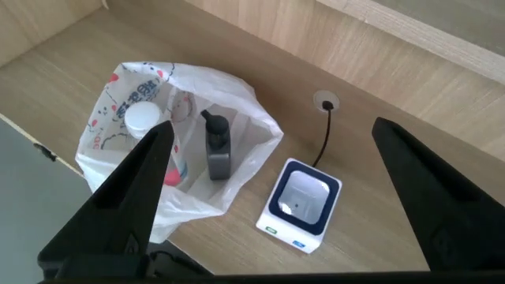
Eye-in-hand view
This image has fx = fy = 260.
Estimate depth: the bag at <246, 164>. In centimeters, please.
Depth: 39.8 cm.

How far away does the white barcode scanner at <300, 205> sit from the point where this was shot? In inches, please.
The camera is 14.6 in from the white barcode scanner at <300, 205>.

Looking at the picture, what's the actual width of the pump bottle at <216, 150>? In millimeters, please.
Looks like 34 mm.

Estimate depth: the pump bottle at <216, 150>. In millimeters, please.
360 mm or so.

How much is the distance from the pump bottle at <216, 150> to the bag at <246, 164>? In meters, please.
Looks like 0.061 m.

